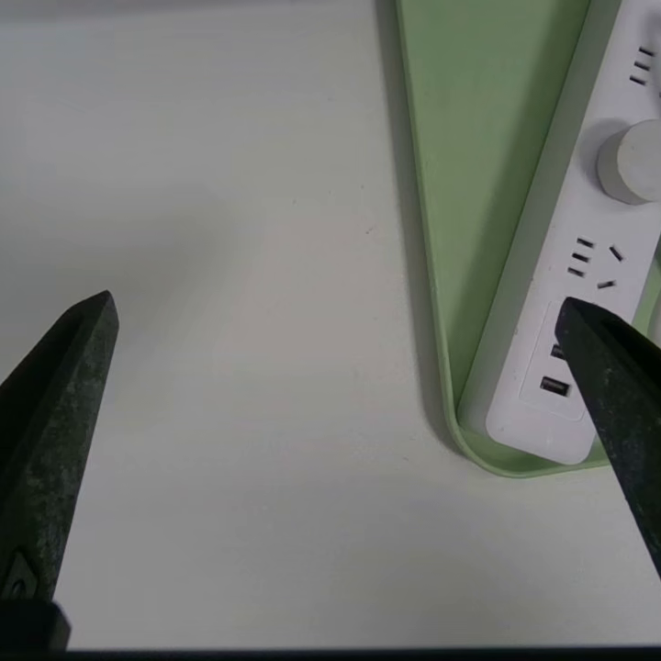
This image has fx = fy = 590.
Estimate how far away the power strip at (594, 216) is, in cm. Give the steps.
Real size ~ 5.6 cm
Edges: (527, 194), (658, 238)
Size in pixels = sqrt((658 - 527)**2 + (238 - 194)**2) = 138 px
Depth = focal length * real size / size in pixels = 590 * 5.6 / 138 = 23.9 cm
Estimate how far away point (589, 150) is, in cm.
24.2
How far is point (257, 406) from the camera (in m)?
0.263
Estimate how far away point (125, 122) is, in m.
0.257
